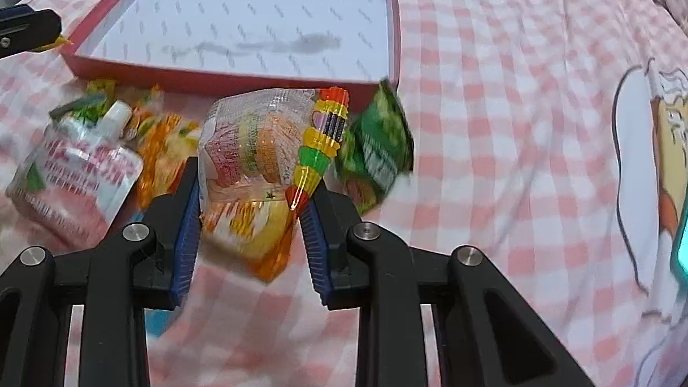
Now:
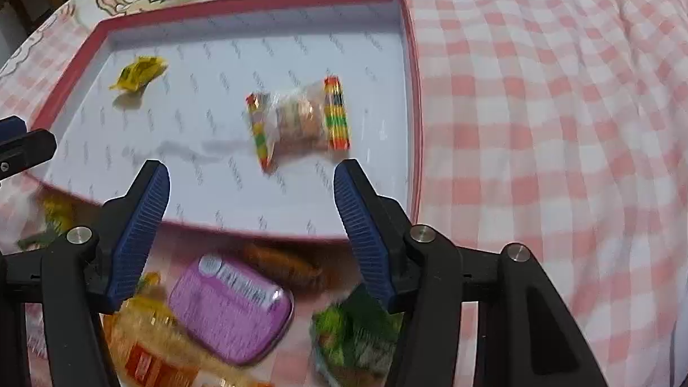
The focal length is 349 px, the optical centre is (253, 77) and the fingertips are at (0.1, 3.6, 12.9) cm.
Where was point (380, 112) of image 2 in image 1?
[369, 35]
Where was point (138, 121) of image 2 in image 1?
[177, 30]
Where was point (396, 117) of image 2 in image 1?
[380, 39]
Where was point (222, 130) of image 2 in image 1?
[251, 36]
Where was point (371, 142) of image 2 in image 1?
[361, 49]
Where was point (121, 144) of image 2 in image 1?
[161, 44]
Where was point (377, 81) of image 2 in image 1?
[367, 19]
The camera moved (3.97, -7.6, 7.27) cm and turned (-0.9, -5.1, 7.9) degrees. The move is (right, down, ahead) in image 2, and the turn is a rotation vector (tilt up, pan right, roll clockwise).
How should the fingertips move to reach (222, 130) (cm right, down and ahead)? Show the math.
Match in image 1: (251, 36)
Lens distortion: small
Without the rotation = (251, 36) rotated by (0.9, 5.1, -7.9) degrees = (276, 29)
Shift in y = 29 - 130 = -101 px
Pixels from centre = 29 - 77 = -48 px
Depth = (focal length × move down - pixels from centre × move ahead) / shift = (349 × (-7.6) - (-48) × 7.27) / (-101) = (-2652.4 - (-348.96)) / (-101) = -2303.44 / (-101) = 22.8 cm
Right of the camera ≈ -2.1 cm
Down from the camera ≈ 3.6 cm
Offset = (right, down, depth) - fingertips = (-2.1, 3.6, 22.8) - (0.1, 3.6, 12.9) = (-2.2, 0.0, 9.9) cm
Is that point where the fingertips would close? no
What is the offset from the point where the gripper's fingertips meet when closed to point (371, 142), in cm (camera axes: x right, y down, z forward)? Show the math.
Match in image 1: (361, 49)
Lens distortion: small
Without the rotation = (361, 49) rotated by (0.9, 5.1, -7.9) degrees = (391, 25)
Shift in y = 25 - 142 = -117 px
Pixels from centre = 25 - 77 = -52 px
Depth = (focal length × move down - pixels from centre × move ahead) / shift = (349 × (-7.6) - (-52) × 7.27) / (-117) = (-2652.4 - (-378.04)) / (-117) = -2274.36 / (-117) = 19.4 cm
Right of the camera ≈ 6.9 cm
Down from the camera ≈ 3.8 cm
Offset = (right, down, depth) - fingertips = (6.9, 3.8, 19.4) - (0.1, 3.6, 12.9) = (6.8, 0.2, 6.5) cm
Is that point where the fingertips would close? no
